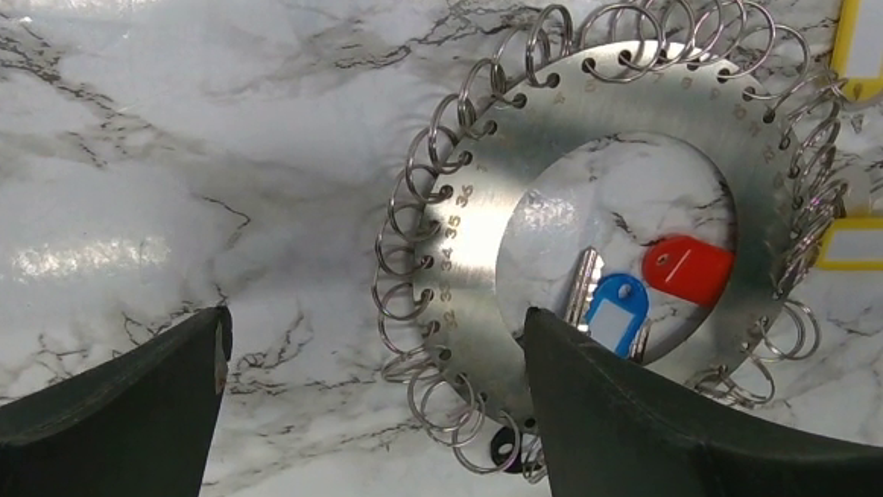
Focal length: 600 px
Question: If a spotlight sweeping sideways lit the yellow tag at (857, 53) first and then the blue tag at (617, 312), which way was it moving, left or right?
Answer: left

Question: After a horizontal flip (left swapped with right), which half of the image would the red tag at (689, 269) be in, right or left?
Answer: left

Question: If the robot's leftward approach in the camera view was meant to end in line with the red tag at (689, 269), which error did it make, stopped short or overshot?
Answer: overshot

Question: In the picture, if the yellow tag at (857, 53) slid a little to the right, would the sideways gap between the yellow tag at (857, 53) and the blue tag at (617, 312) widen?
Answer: yes

